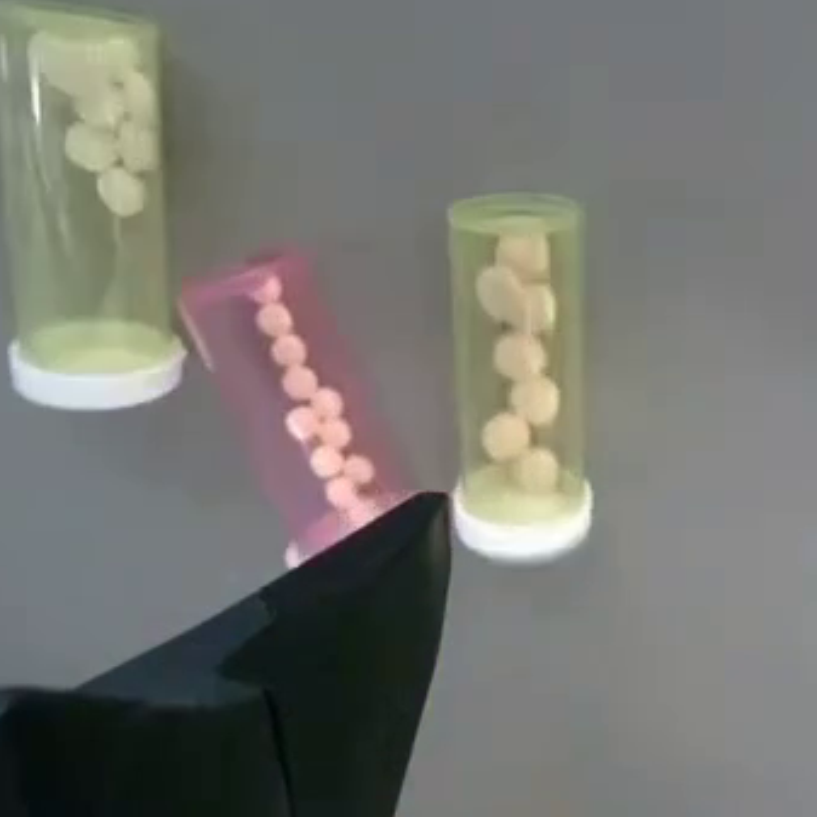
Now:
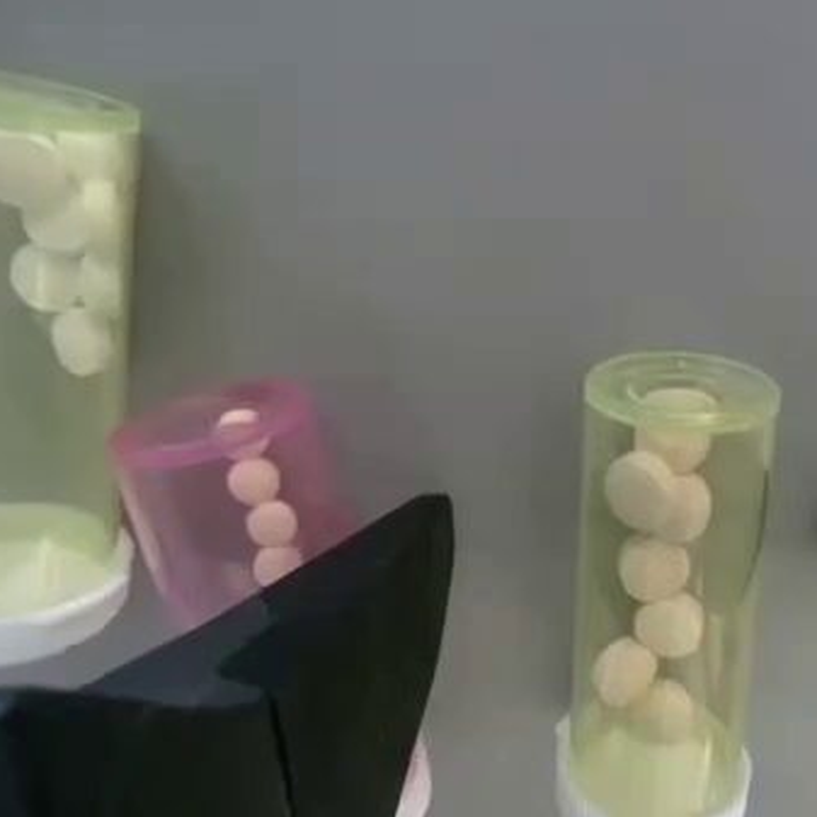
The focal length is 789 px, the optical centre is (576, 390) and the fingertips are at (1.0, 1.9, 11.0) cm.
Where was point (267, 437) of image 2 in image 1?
[277, 283]
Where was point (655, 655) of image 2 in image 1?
[527, 423]
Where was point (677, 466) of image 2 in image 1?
[527, 275]
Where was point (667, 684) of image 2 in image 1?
[538, 449]
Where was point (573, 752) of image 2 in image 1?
[469, 496]
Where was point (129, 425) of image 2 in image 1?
[176, 264]
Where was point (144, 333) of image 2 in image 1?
[171, 189]
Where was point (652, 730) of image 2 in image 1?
[528, 482]
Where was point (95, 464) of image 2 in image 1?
[148, 281]
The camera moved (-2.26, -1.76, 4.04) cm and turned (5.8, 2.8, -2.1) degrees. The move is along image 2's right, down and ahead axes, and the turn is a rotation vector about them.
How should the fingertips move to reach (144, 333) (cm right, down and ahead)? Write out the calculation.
Same point in image 1: (171, 189)
Lens distortion: small
Without the rotation = (171, 189) rotated by (-5.8, -2.8, 2.1) degrees = (137, 253)
Shift in y = 253 - 333 = -80 px
Pixels from centre = 253 - 390 = -137 px
Depth = (focal length * move down - pixels from centre * move ahead) / shift = (789 * (-1.76) - (-137) * 4.04) / (-80) = (-1388.64 - (-553.48)) / (-80) = -835.16 / (-80) = 10.4 cm
Right of the camera = (x - centre x) * depth / focal length = (144 - 576) * 10.4 / 789 = -5.7 cm
Down from the camera = (y - centre y) * depth / focal length = (333 - 390) * 10.4 / 789 = -0.8 cm
From the fingertips = (right, down, depth) - fingertips = (-5.7, -0.8, 10.4) - (1.0, 1.9, 11.0) = (-6.7, -2.7, -0.6) cm
Would the fingertips close on that exact spot? no
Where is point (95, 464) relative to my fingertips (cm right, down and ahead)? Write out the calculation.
Same point in image 1: (148, 281)
Lens distortion: small
Without the rotation = (148, 281) rotated by (-5.8, -2.8, 2.1) degrees = (104, 343)
Shift in y = 343 - 464 = -121 px
Pixels from centre = 343 - 390 = -47 px
Depth = (focal length * move down - pixels from centre * move ahead) / shift = (789 * (-1.76) - (-47) * 4.04) / (-121) = (-1388.64 - (-189.88)) / (-121) = -1198.76 / (-121) = 9.9 cm
Right of the camera = (x - centre x) * depth / focal length = (95 - 576) * 9.9 / 789 = -6.0 cm
Down from the camera = (y - centre y) * depth / focal length = (464 - 390) * 9.9 / 789 = 0.9 cm
From the fingertips = (right, down, depth) - fingertips = (-6.0, 0.9, 9.9) - (1.0, 1.9, 11.0) = (-7.0, -1.0, -1.1) cm
Would the fingertips close on that exact spot? no
